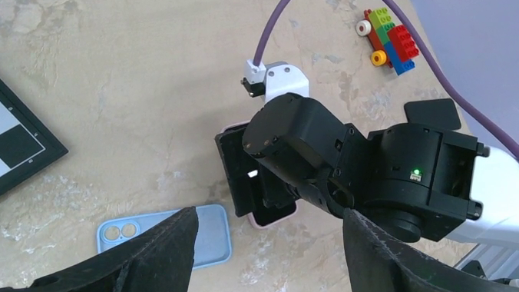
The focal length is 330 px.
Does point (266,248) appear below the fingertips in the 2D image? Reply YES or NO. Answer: YES.
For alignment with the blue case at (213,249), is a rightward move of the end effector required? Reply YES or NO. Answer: NO
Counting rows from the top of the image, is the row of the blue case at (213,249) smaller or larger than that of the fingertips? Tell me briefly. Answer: The row number is larger for the blue case at (213,249).
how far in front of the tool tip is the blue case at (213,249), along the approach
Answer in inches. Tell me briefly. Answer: 4.6 in forward.
